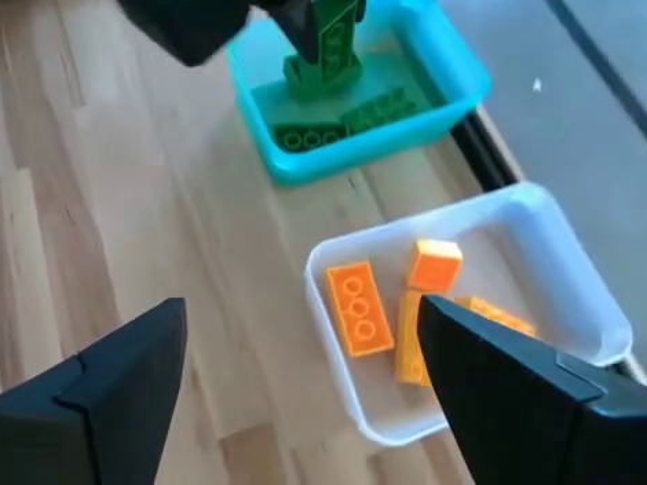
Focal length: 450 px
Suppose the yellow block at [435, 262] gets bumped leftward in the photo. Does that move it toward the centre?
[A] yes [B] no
A
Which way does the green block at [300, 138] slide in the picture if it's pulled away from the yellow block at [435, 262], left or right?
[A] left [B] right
A
